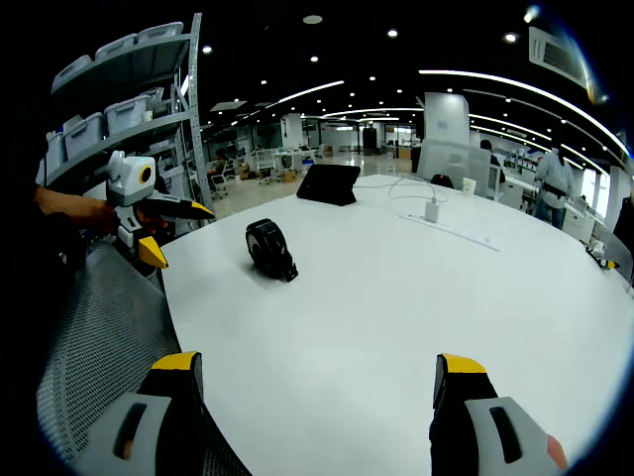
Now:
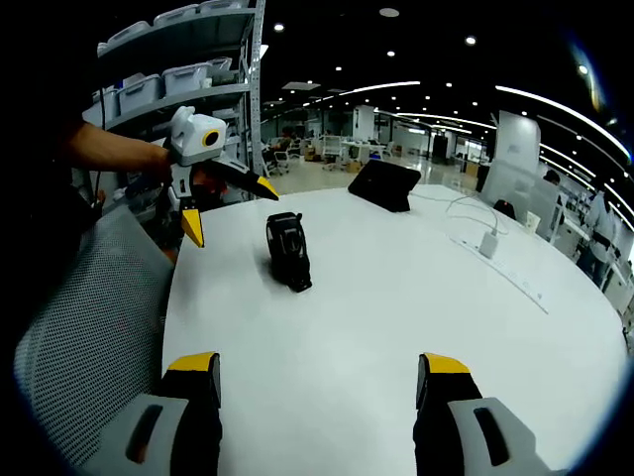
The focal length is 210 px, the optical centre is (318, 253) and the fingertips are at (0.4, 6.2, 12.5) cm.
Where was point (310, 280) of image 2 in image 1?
[296, 270]
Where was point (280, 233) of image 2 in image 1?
[264, 236]
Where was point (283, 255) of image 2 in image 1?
[270, 253]
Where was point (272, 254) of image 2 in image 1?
[255, 258]
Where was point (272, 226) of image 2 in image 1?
[255, 232]
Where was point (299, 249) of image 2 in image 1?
[282, 246]
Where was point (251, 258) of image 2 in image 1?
[234, 267]
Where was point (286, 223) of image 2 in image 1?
[267, 227]
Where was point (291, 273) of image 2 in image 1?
[279, 267]
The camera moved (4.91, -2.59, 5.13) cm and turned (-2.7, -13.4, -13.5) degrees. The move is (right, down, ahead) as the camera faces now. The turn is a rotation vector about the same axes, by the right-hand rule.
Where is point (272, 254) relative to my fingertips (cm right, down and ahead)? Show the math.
Match in image 1: (255, 258)
Lens distortion: small
Without the rotation = (255, 258) rotated by (2.7, 13.4, 13.5) degrees = (307, 240)
Shift in x = 307 - 272 = 35 px
Pixels from centre = 307 - 318 = -11 px
Depth = (focal length · move right - pixels from centre · move ahead) / shift = (210 · 4.91 - (-11) · 5.13) / 35 = (1031.1 - (-56.43)) / 35 = 1087.53 / 35 = 31.1 cm
Right of the camera = (x - centre x) · depth / focal length = (272 - 318) · 31.1 / 210 = -6.8 cm
Down from the camera = (y - centre y) · depth / focal length = (254 - 253) · 31.1 / 210 = 0.1 cm
Offset = (right, down, depth) - fingertips = (-6.8, 0.1, 31.1) - (0.4, 6.2, 12.5) = (-7.2, -6.1, 18.6) cm
Between the fingers? no
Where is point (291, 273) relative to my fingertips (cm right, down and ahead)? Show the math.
Match in image 1: (279, 267)
Lens distortion: small
Without the rotation = (279, 267) rotated by (2.7, 13.4, 13.5) degrees = (327, 253)
Shift in x = 327 - 291 = 36 px
Pixels from centre = 327 - 318 = 9 px
Depth = (focal length · move right - pixels from centre · move ahead) / shift = (210 · 4.91 - 9 · 5.13) / 36 = (1031.1 - 46.17) / 36 = 984.93 / 36 = 27.4 cm
Right of the camera = (x - centre x) · depth / focal length = (291 - 318) · 27.4 / 210 = -3.5 cm
Down from the camera = (y - centre y) · depth / focal length = (273 - 253) · 27.4 / 210 = 2.6 cm
Offset = (right, down, depth) - fingertips = (-3.5, 2.6, 27.4) - (0.4, 6.2, 12.5) = (-3.9, -3.6, 14.9) cm
Between the fingers? no
